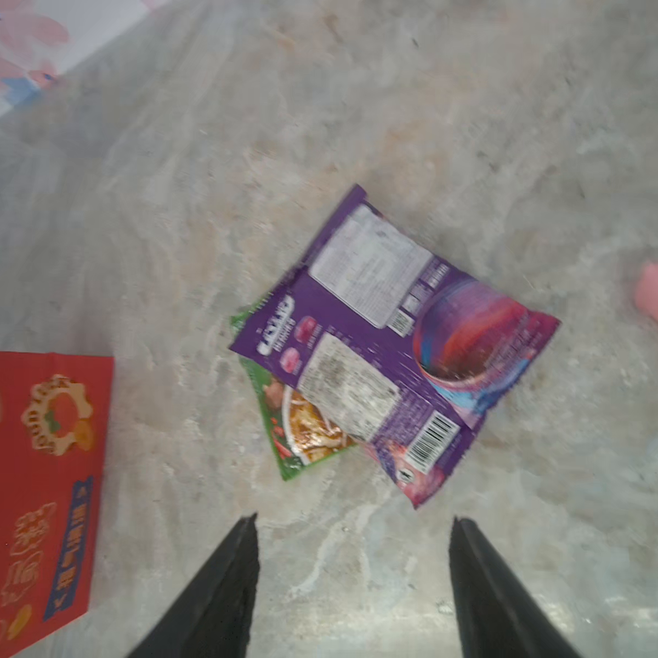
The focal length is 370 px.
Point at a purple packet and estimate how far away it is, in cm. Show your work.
Pixel: (399, 344)
Endpoints: (298, 262), (486, 412)
Size in pixels = sqrt((486 - 298)**2 + (412 - 262)**2) = 241 px
Real size ~ 14.8 cm
Depth = focal length * real size / size in pixels = 370 * 14.8 / 241 = 22.7 cm
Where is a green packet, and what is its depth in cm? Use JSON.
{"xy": [304, 435], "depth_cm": 26.1}
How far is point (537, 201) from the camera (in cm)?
23.8
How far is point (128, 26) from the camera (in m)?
0.410
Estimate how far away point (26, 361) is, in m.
0.270
